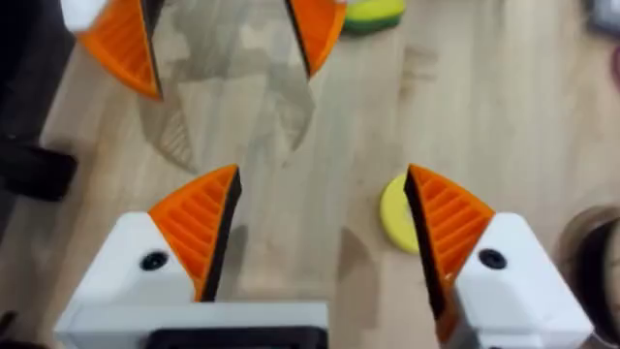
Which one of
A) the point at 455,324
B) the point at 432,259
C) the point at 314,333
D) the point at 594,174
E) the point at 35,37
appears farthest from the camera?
the point at 594,174

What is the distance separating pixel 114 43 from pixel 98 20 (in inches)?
0.58

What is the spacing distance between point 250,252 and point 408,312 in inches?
6.75

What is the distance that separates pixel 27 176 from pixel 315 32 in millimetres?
272

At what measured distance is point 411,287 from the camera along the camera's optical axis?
368 millimetres

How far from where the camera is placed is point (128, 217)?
16.6 cm

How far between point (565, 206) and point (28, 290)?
568 mm

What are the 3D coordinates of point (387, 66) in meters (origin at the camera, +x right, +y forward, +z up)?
(0.090, 0.434, 0.126)

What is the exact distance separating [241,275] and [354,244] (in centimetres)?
11.8

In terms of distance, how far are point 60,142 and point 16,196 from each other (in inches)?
2.40

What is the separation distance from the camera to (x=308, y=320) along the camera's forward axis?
0.109m

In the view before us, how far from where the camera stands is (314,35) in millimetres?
235

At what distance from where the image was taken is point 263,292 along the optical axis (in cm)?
34.5

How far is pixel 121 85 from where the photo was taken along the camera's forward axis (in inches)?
14.62

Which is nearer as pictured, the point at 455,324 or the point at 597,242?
the point at 455,324

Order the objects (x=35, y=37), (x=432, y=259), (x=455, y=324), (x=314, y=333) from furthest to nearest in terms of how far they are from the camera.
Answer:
(x=35, y=37) > (x=432, y=259) > (x=455, y=324) > (x=314, y=333)

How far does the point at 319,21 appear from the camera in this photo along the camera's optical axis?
23.6 cm

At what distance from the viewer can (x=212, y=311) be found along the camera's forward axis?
0.114 meters

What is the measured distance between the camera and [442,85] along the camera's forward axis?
0.440 meters

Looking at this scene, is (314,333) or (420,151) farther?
(420,151)

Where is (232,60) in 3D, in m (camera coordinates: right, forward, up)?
(-0.093, 0.400, 0.123)

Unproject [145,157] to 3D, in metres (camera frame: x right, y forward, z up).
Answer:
(-0.170, 0.359, 0.012)
